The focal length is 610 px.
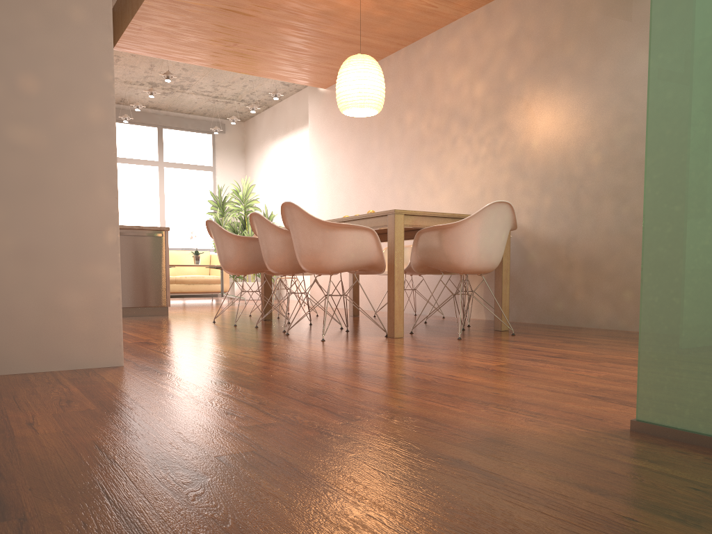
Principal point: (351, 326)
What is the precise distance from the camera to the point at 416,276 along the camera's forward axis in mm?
6451

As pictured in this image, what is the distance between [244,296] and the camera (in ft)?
34.4

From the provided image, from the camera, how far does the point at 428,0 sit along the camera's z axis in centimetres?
535

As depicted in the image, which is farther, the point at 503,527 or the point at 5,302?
the point at 5,302

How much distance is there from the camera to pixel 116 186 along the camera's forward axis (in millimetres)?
2637

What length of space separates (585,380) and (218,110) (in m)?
10.2

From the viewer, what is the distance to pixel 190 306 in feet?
27.4

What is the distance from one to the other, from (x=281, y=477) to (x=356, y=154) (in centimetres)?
656

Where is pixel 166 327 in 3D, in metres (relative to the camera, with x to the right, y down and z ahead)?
(-1.46, 0.00, 4.83)

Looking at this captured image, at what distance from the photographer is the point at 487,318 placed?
5.60m

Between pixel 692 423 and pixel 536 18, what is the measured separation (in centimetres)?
453

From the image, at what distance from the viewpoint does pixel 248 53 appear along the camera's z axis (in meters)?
6.62

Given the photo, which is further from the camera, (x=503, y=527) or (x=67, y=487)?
(x=67, y=487)

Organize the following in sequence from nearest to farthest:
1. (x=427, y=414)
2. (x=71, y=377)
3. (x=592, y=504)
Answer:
(x=592, y=504) < (x=427, y=414) < (x=71, y=377)

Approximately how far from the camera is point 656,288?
1.49m

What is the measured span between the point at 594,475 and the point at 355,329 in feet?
11.1

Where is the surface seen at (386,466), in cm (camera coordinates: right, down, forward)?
(7, 29, 126)

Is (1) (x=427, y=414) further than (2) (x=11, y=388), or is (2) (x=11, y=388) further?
(2) (x=11, y=388)

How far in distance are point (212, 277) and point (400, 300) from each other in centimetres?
651

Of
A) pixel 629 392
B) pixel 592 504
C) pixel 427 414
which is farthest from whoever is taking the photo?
pixel 629 392

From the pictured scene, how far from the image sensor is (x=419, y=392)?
2.07 metres

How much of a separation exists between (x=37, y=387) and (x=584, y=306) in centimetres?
387

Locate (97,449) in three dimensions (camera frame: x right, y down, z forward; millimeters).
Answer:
(-574, 278, 1388)
